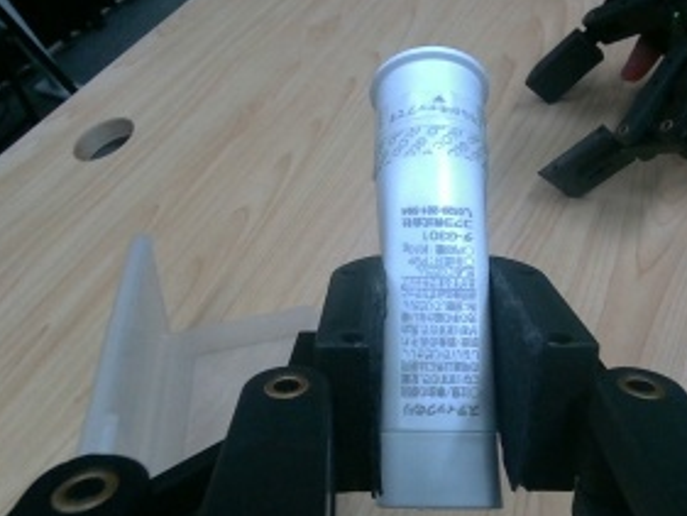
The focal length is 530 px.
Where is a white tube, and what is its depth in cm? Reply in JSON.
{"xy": [433, 255], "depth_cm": 9.9}
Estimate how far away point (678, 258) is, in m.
0.241
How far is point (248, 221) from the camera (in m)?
0.313
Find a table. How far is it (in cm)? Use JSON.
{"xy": [13, 275], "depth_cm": 32.9}
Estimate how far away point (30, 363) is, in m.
0.283
